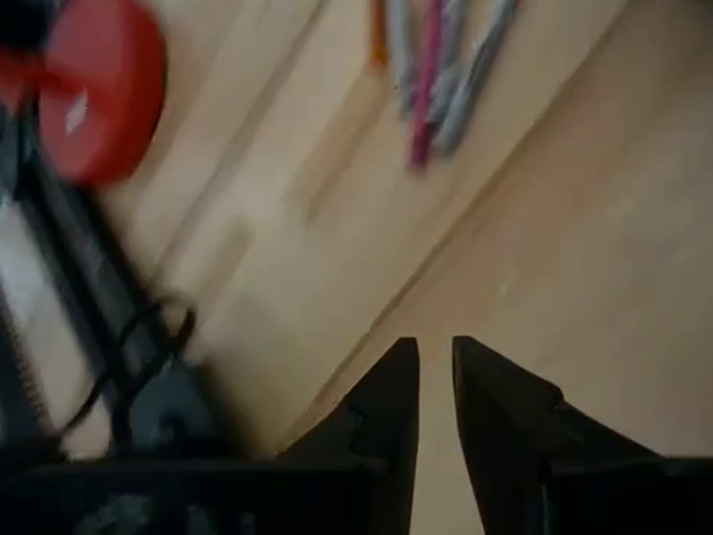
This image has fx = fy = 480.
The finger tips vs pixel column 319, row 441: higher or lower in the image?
In the image, the finger tips appear higher than pixel column 319, row 441.
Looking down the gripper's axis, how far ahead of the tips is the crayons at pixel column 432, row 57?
Ignoring sideways offset, the crayons at pixel column 432, row 57 is ahead of the fingertips along the approach axis by 0.129m.
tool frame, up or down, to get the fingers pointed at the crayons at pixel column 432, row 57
For pointing at the crayons at pixel column 432, row 57, the required vertical shift in the tool frame is up.
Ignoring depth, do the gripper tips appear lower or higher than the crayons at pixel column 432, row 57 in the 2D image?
The gripper tips are lower in the 2D image.
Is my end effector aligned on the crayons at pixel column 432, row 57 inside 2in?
no
